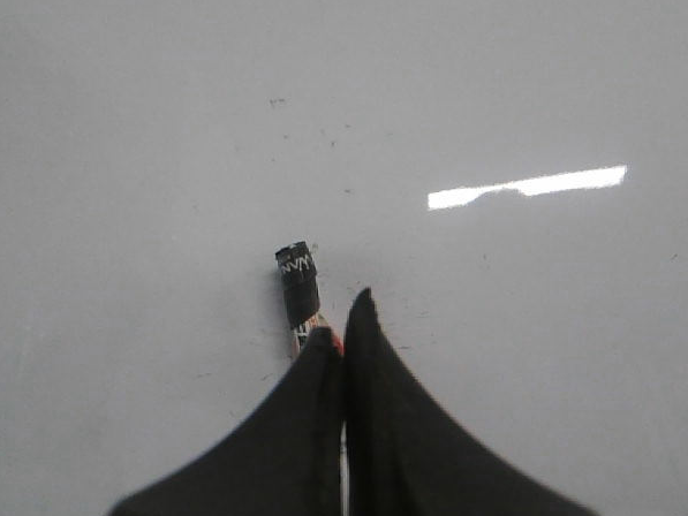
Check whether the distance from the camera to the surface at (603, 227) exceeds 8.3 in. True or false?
true
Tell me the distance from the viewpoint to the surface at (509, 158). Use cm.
32.5 cm
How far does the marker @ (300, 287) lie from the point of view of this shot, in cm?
31.2 cm
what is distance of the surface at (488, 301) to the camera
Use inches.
13.1 in
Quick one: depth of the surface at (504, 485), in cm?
6.5 cm
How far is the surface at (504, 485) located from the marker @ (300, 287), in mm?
250 mm
